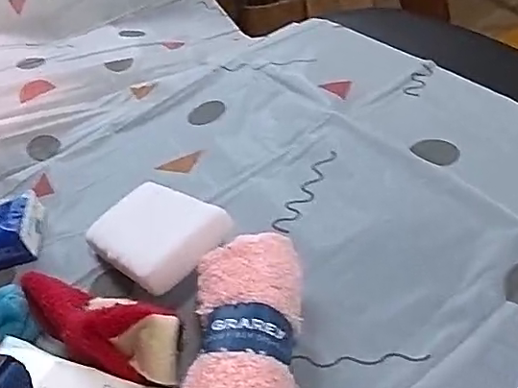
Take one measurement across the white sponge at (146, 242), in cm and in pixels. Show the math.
Actual span ≈ 5.8 cm
Edge pixels: (117, 269), (195, 198)
Span in the image = √((195 - 117)² + (269 - 198)²) = 105 px
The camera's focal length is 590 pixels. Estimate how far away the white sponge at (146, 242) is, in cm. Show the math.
Distance from the camera = focal length · actual span / span in the image = 590 · 5.8 / 105 = 32.6 cm
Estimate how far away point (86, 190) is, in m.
0.42
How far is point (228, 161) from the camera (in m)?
0.40
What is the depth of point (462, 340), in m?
0.25
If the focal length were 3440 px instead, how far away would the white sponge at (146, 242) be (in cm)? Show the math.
Distance from the camera = focal length · actual span / span in the image = 3440 · 5.8 / 105 = 190.0 cm
